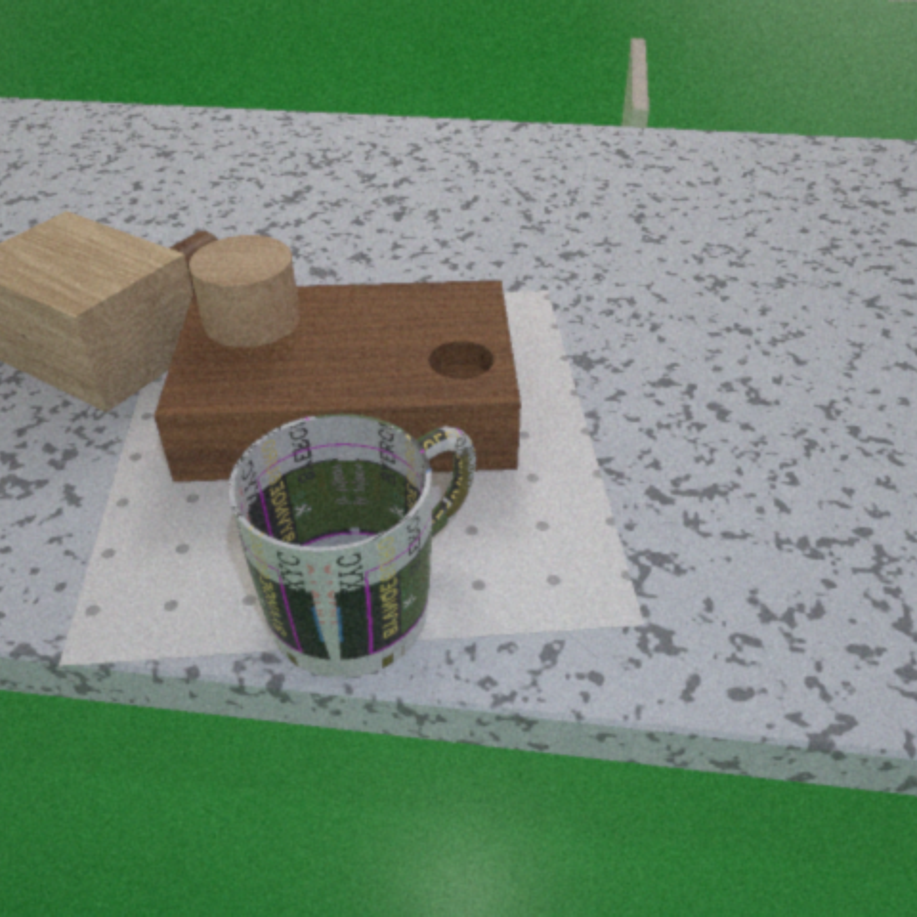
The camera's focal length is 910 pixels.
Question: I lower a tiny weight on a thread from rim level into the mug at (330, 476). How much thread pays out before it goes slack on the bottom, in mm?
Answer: 77

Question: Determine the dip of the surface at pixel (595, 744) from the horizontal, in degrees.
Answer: 90

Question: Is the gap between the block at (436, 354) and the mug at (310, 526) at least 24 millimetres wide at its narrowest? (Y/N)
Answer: Y

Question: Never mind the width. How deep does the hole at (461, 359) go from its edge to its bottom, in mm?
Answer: 15

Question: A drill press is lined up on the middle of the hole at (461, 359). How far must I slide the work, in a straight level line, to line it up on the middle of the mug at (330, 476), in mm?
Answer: 139

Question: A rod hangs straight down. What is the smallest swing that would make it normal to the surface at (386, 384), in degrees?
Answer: 0

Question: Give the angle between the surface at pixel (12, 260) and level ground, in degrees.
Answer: 0

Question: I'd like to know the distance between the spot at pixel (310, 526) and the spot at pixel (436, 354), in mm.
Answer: 125

